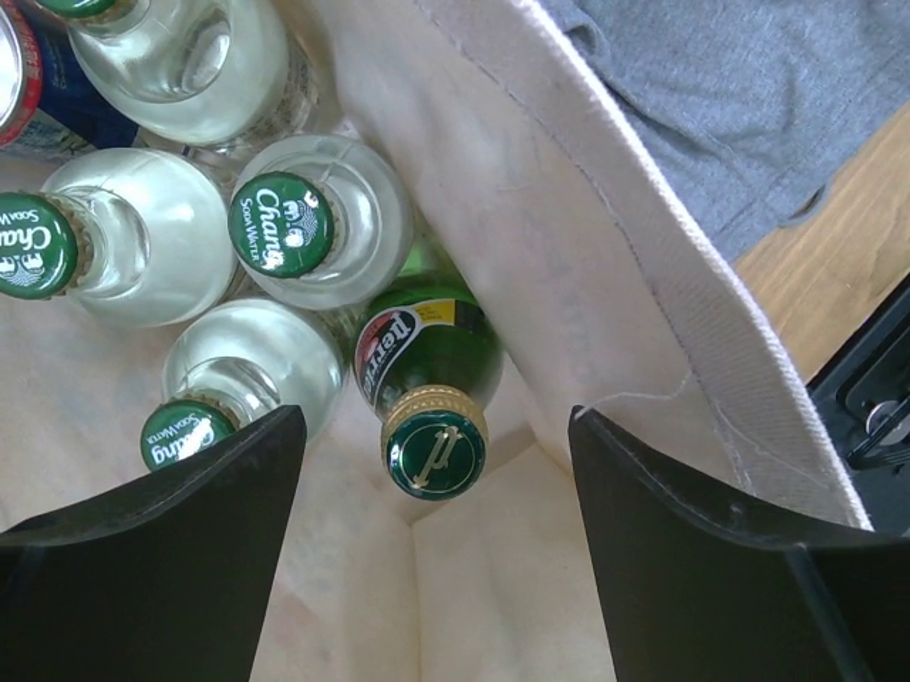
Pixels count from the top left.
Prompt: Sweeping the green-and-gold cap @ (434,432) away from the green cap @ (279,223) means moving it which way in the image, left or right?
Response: Right

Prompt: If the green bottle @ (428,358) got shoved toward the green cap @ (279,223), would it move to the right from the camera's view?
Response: No

